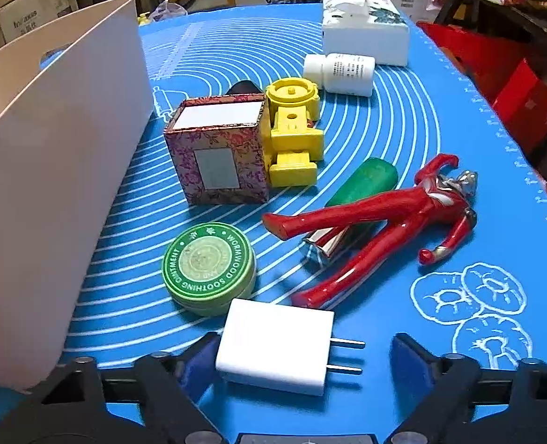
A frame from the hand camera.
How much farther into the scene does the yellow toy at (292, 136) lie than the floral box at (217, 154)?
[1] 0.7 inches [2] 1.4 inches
[2]
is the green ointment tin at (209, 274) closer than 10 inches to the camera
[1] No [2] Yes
[2]
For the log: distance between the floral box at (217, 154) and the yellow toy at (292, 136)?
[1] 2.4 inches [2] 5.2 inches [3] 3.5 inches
[1]
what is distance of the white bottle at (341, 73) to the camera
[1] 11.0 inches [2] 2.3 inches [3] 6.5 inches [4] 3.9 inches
[1]
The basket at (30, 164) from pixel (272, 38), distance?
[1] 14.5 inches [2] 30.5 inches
[1]
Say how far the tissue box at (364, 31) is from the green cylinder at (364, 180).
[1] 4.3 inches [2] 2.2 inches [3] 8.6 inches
[3]
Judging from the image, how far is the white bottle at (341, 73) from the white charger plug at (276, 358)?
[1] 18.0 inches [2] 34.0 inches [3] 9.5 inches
[3]
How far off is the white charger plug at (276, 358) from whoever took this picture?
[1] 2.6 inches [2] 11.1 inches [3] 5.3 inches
[3]
